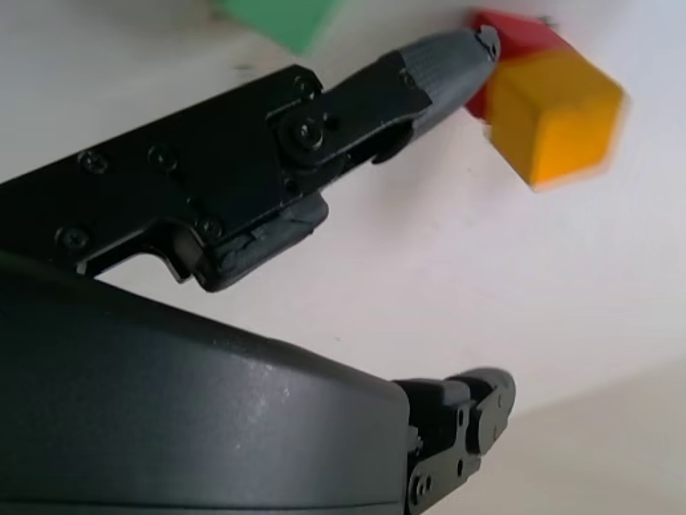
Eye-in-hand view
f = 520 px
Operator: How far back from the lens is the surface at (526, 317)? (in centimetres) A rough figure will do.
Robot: 53 cm or so.
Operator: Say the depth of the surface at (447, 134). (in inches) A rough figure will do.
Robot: I'd say 14 in.
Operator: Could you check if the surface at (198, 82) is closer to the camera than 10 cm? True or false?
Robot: False
